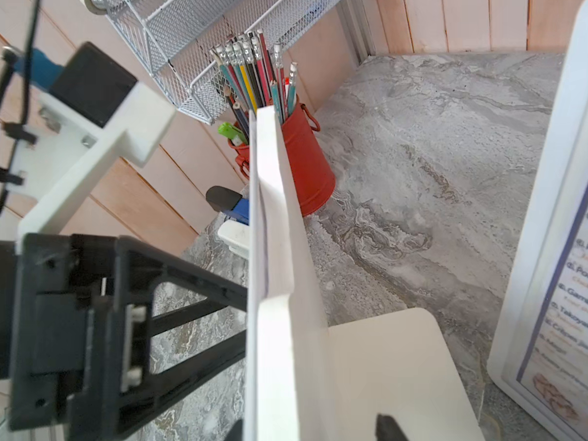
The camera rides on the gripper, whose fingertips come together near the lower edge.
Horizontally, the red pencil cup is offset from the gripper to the left.
